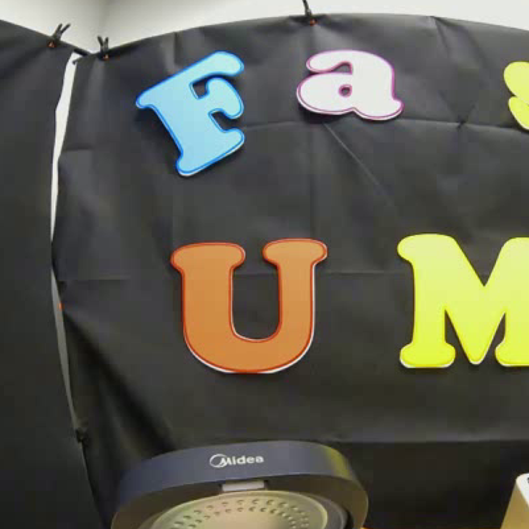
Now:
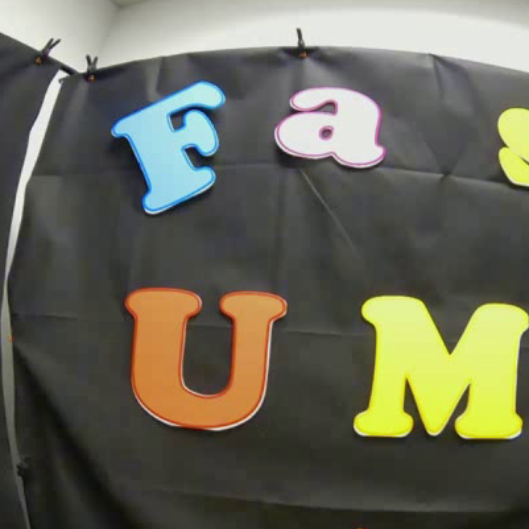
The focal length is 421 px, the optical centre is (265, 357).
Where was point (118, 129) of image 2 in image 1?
[142, 101]
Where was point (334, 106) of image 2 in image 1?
[349, 66]
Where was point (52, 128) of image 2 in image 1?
[75, 106]
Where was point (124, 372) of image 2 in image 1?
[176, 326]
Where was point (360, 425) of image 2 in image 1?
[406, 358]
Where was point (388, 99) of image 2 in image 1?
[399, 58]
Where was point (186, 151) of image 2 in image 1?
[213, 115]
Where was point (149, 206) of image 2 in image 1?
[183, 169]
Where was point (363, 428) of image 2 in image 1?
[409, 360]
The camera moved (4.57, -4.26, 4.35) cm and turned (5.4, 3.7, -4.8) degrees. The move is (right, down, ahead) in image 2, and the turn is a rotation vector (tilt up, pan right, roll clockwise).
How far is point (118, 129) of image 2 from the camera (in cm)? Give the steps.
In image 1: (142, 101)
Lens distortion: too large to triangulate
Estimated depth ≈ 79.1 cm
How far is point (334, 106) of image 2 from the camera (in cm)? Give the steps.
In image 1: (349, 66)
Lens distortion: too large to triangulate
Estimated depth ≈ 76.2 cm
